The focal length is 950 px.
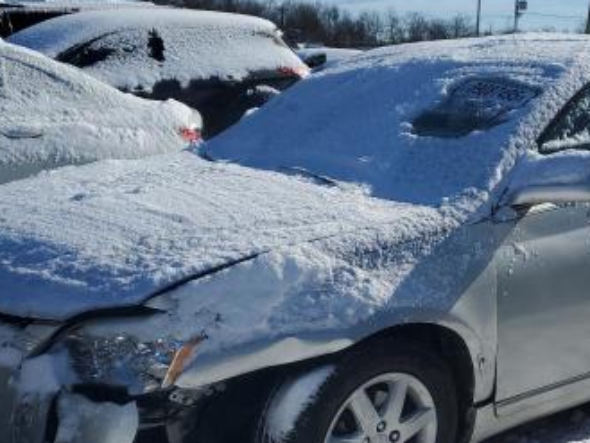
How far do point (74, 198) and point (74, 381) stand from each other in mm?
947

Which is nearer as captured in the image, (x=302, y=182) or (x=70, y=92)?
(x=302, y=182)

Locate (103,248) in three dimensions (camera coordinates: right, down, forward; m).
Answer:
(-0.53, 0.08, 2.71)

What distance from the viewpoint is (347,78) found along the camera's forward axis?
4039 millimetres

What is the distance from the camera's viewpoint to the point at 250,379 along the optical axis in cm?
263

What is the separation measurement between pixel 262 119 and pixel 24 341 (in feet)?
6.05

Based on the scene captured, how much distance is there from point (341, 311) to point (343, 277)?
0.10m

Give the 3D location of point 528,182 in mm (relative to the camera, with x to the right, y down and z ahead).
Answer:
(750, -128, 3016)

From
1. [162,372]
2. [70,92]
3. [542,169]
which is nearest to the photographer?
[162,372]

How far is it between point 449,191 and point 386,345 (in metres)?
0.58

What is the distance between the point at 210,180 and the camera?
3.41 meters

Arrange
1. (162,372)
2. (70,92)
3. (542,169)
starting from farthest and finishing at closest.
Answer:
1. (70,92)
2. (542,169)
3. (162,372)

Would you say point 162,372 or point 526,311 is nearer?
point 162,372

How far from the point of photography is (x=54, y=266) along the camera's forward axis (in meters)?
2.67

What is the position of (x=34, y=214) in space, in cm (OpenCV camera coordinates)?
(-82, -2, 312)

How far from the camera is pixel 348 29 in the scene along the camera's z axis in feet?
233

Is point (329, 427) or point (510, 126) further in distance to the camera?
point (510, 126)

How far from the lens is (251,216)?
289 centimetres

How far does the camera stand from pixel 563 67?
3.43 meters

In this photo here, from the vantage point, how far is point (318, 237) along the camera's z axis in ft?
9.03

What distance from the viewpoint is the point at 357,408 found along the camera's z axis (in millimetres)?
2789

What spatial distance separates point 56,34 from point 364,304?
5.49 meters

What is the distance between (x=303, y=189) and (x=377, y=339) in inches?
25.4
